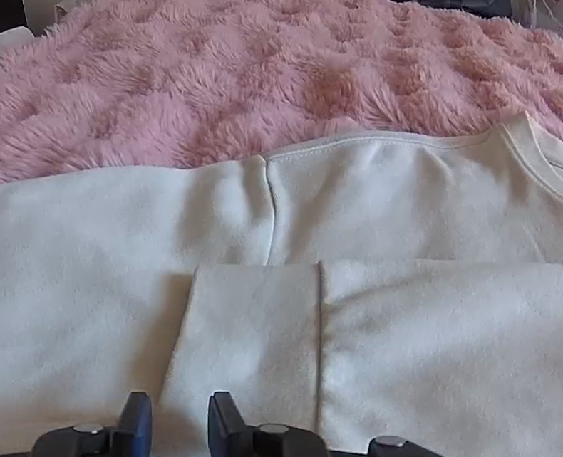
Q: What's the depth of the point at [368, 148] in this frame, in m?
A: Roughly 0.317 m from the viewpoint.
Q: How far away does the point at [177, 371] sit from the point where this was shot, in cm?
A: That's 18.8 cm.
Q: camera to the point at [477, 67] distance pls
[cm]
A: Around 46.7 cm.
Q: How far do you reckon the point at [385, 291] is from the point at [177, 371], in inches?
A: About 3.7 in.
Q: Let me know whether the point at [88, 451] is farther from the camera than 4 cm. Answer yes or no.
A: Yes
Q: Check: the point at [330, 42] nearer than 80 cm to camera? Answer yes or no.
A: Yes
